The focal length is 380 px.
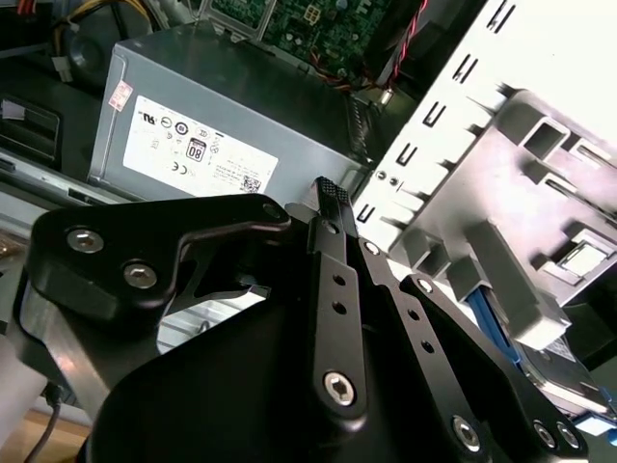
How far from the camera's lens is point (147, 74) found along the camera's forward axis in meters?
0.185

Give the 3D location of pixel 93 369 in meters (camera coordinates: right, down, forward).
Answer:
(-0.036, 0.024, 0.063)

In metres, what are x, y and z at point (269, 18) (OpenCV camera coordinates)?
(-0.028, -0.157, 0.281)

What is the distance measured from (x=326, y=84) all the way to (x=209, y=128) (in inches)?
5.81

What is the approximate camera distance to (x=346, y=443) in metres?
0.062

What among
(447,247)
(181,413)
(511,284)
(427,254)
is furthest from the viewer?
(447,247)

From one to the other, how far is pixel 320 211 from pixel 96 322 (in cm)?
8.5

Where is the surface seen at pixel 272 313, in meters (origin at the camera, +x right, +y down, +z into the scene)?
(-0.008, 0.019, 0.085)

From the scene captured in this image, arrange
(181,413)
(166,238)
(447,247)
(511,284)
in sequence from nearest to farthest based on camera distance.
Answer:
(181,413) → (166,238) → (511,284) → (447,247)

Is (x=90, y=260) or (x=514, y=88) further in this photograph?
(x=514, y=88)

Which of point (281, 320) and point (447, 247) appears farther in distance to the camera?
point (447, 247)

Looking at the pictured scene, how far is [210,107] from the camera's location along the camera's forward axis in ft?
0.630

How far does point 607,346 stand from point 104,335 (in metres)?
2.201

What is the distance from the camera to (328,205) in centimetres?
14.3

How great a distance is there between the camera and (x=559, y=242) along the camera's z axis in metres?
0.402

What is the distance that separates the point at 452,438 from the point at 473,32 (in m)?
0.154

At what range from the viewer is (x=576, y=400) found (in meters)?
0.315

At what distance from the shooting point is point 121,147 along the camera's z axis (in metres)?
0.205

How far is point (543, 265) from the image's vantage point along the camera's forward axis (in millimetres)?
406

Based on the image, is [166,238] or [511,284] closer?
[166,238]

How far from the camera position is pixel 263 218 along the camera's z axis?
0.110m

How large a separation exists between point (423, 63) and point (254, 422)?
0.561ft

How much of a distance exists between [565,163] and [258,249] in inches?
14.33
